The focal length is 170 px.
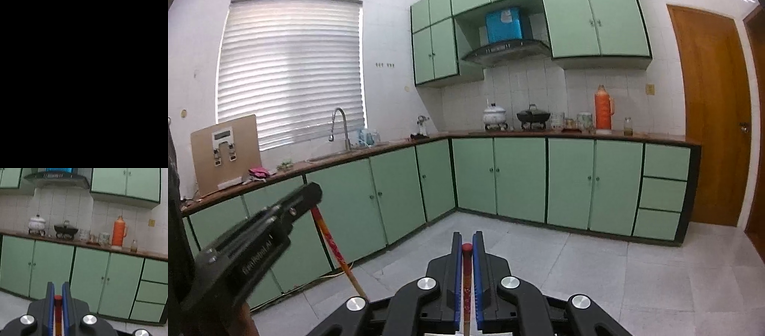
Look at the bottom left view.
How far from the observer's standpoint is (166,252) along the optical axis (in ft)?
6.97

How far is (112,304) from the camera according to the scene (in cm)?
175.7

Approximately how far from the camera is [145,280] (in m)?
1.67

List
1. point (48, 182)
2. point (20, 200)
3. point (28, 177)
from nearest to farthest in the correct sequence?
1. point (28, 177)
2. point (48, 182)
3. point (20, 200)

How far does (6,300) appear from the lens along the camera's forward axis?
179.2 cm

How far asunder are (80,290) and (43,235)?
850mm

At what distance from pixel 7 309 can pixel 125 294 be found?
126.3 cm

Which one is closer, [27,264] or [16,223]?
[27,264]

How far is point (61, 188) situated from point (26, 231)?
810mm

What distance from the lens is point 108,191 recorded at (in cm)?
173.3

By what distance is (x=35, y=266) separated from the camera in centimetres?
186.4

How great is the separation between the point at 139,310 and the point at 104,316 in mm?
395

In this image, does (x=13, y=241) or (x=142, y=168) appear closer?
(x=142, y=168)

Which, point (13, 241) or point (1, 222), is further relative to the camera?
point (1, 222)

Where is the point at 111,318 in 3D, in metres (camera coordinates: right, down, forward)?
(0.322, 0.732, 1.775)

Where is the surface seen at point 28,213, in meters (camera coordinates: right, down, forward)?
(-0.815, -0.576, 2.389)

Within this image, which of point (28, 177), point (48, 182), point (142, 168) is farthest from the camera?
point (48, 182)

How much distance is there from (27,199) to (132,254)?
1.72 m

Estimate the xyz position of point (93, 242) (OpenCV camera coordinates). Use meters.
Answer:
(0.110, -0.105, 1.892)

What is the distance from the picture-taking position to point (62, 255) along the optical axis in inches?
70.56

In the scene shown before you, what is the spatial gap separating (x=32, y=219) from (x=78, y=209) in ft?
2.11

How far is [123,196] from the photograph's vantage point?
68.43 inches

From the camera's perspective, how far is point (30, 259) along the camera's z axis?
1.86 metres
